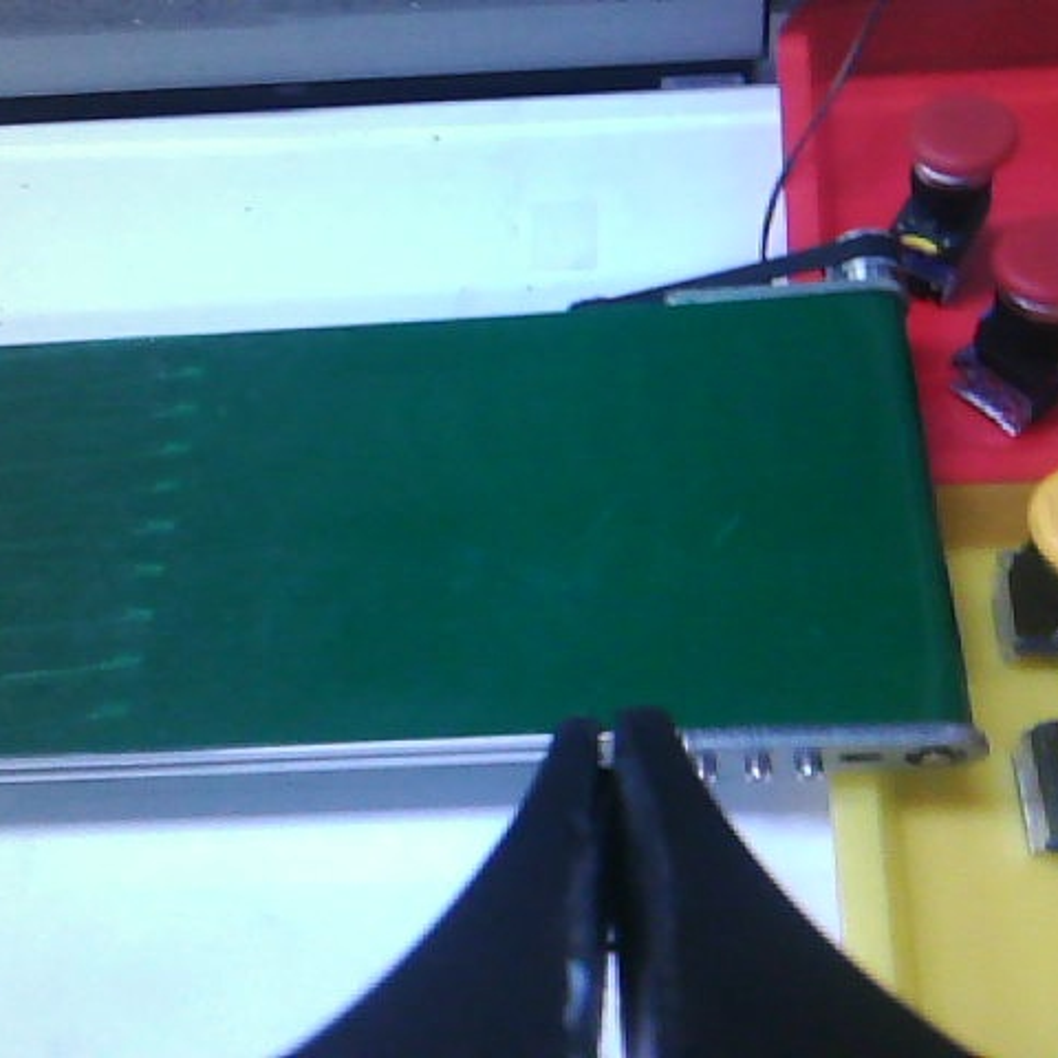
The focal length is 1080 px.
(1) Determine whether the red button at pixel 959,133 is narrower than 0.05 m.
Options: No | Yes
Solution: Yes
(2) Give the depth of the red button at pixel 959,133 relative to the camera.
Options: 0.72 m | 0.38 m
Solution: 0.38 m
